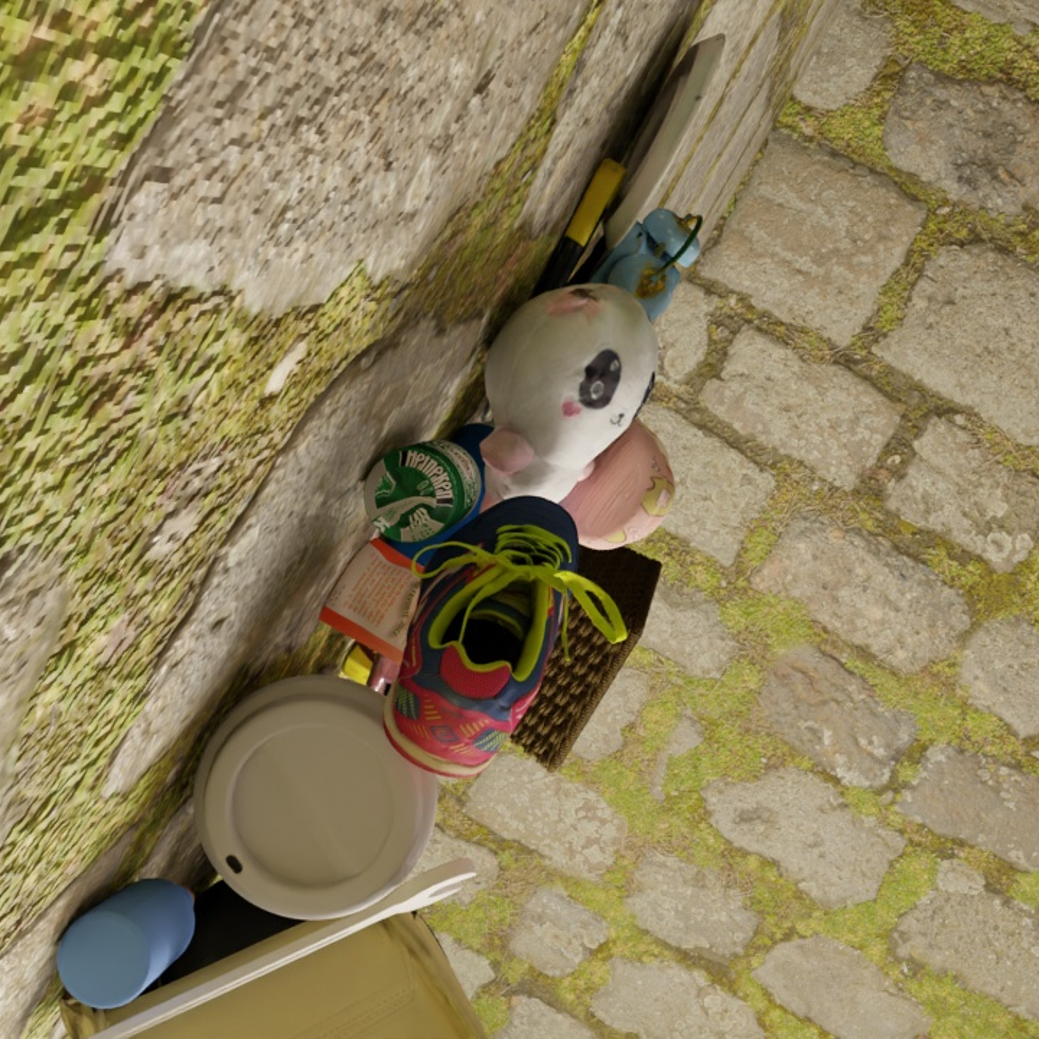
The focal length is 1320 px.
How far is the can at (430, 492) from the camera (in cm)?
75.4
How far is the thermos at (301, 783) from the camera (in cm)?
79.9
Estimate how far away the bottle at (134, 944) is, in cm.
70.8
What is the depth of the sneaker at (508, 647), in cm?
74.2
